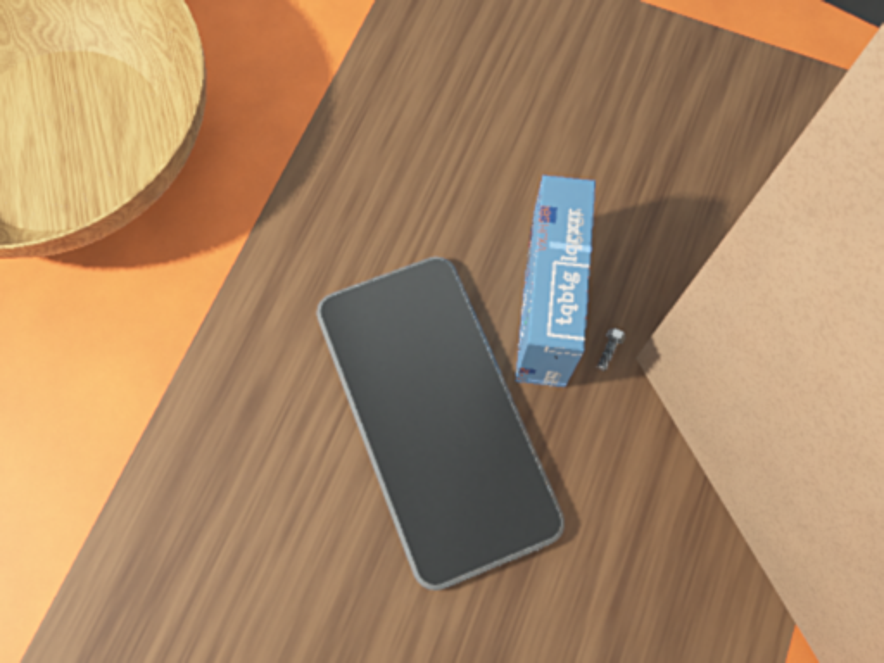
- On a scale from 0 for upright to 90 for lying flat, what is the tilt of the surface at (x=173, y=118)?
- 52 degrees
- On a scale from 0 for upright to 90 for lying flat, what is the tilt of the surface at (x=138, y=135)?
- 90 degrees
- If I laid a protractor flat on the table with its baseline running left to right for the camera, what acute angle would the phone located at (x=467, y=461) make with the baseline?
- 68 degrees
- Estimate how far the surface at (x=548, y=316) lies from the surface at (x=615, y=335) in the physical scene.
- 7 cm
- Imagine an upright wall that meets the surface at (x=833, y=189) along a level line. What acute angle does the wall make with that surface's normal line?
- 90 degrees
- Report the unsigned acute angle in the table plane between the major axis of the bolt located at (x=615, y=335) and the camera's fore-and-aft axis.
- 26 degrees
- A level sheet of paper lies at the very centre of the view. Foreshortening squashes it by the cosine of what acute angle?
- 19 degrees
